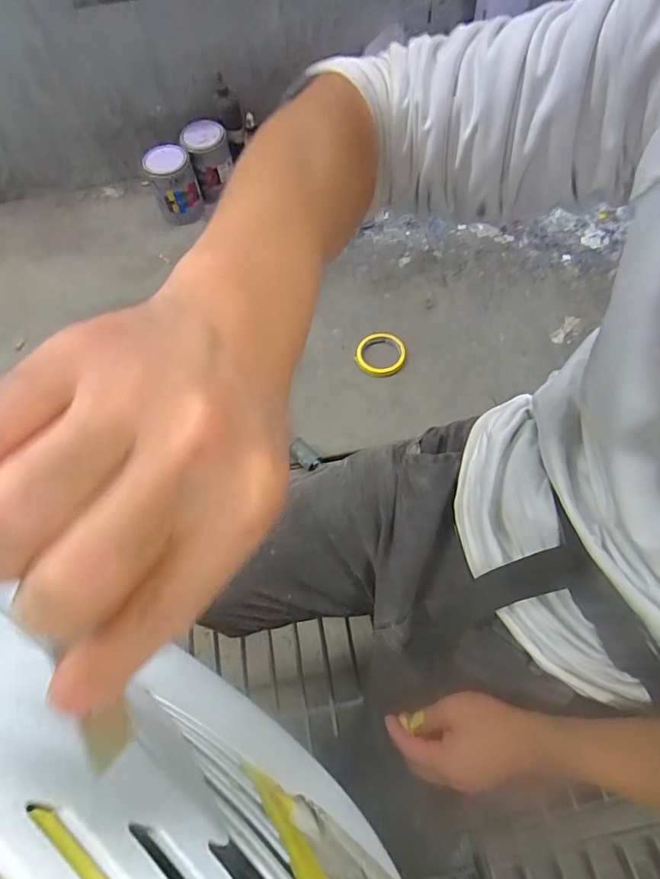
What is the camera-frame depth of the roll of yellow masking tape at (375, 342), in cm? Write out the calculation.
Edge pixels: (354, 355), (407, 355)
True size across the view ≈ 10.6 cm
Size in pixels = 407 − 354 = 53 px
Focal length ≈ 490 px
Distance from the camera = focal length × true size / size in pixels = 490 × 10.6 / 53 = 98.0 cm
